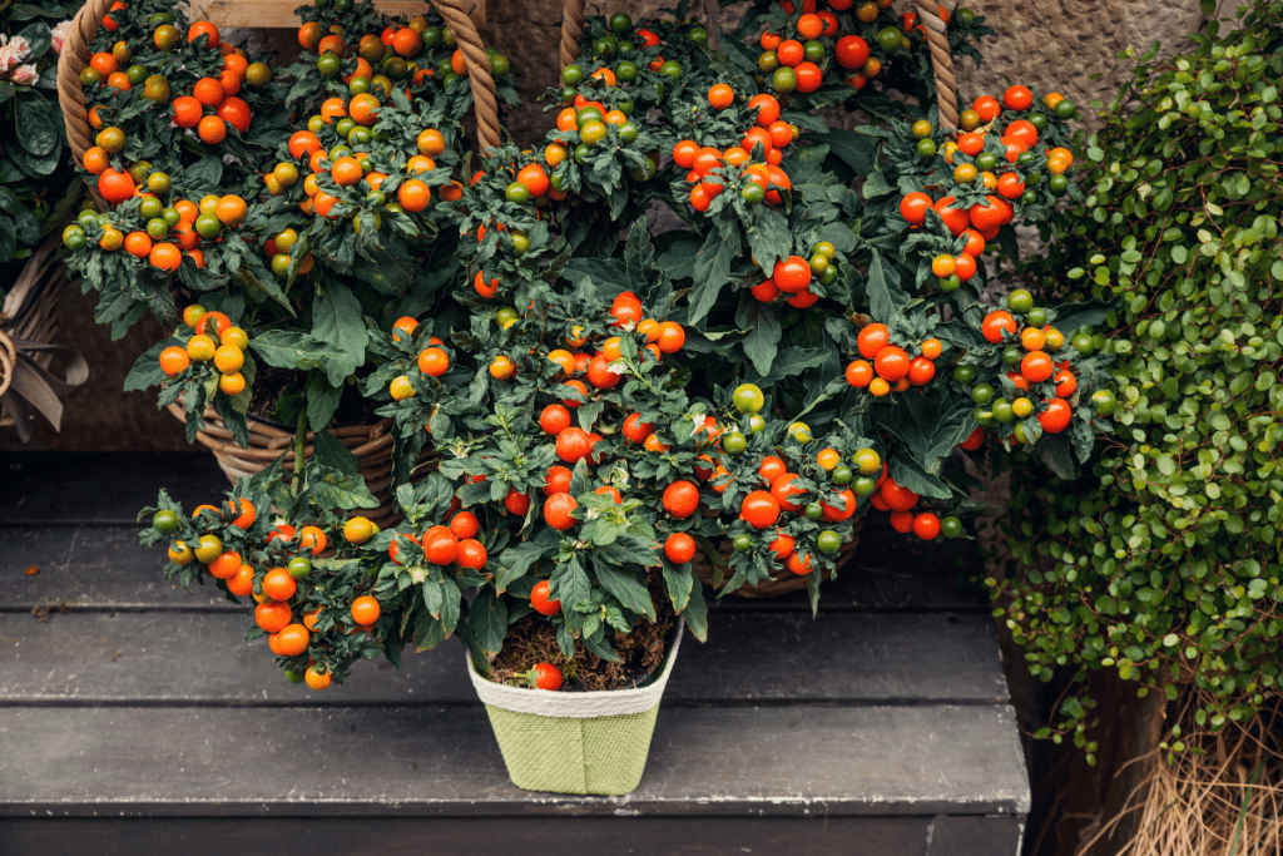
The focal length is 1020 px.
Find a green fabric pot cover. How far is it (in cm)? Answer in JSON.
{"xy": [576, 733], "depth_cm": 72.7}
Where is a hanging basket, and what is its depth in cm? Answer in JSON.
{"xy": [282, 443], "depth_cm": 83.9}
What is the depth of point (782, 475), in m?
0.676
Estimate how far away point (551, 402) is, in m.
0.726
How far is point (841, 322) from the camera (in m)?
0.764
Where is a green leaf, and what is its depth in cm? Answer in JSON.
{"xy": [712, 270], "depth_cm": 73.0}
